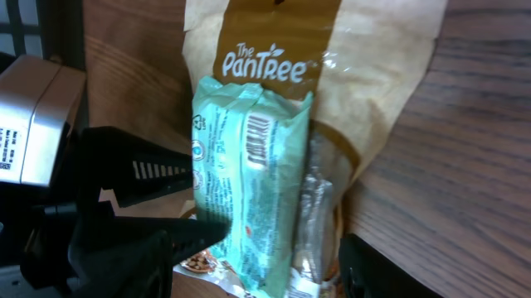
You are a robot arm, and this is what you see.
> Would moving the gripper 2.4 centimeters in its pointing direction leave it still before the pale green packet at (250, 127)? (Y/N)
Y
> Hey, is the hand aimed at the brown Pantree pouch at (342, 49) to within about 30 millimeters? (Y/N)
N
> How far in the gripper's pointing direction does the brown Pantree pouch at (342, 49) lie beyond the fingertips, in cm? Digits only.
6.6
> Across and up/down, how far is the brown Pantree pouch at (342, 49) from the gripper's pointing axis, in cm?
3.8 to the right, 6.1 up
